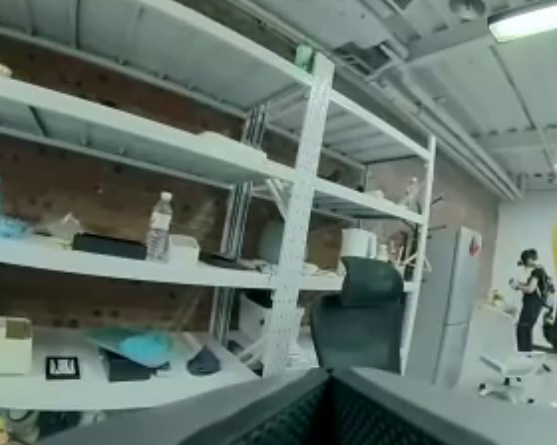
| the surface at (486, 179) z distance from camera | 324.4 centimeters |
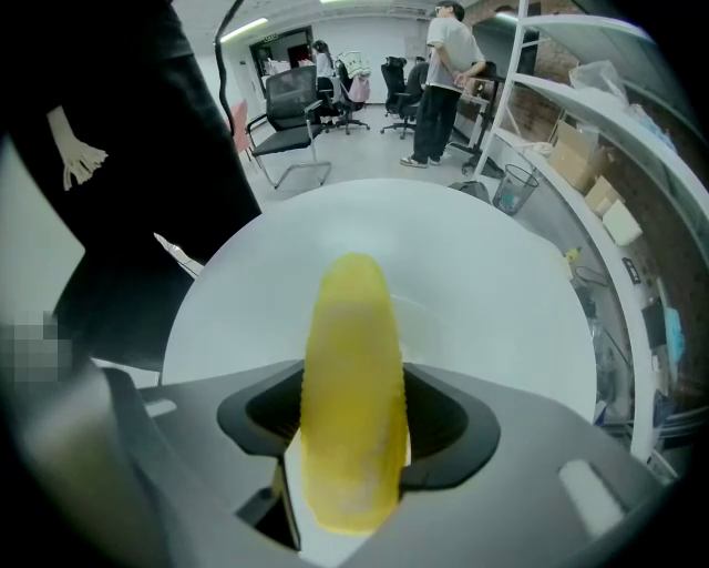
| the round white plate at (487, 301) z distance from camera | 13.5 centimeters |
